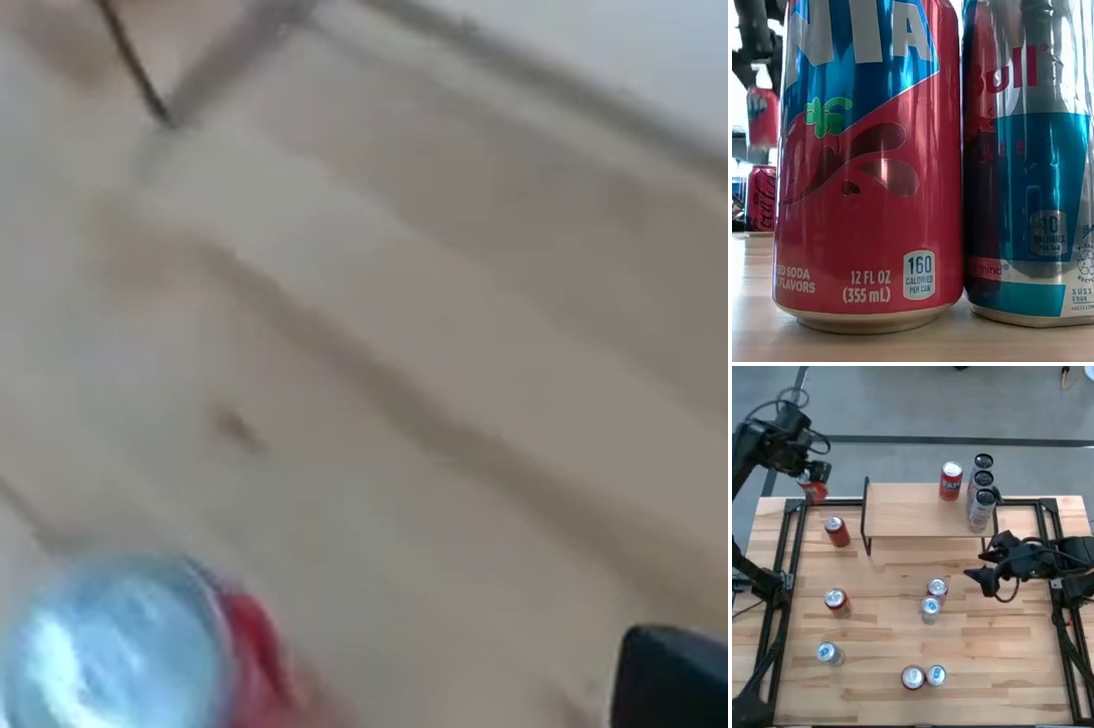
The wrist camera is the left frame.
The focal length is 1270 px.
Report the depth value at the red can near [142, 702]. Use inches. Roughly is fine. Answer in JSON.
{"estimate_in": 10}
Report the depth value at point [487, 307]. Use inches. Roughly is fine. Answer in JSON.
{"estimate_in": 17}
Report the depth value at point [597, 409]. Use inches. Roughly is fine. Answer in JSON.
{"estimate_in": 16}
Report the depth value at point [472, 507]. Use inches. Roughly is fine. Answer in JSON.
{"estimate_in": 15}
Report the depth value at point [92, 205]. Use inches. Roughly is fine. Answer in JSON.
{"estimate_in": 19}
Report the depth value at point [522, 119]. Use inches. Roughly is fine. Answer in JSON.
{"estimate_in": 18}
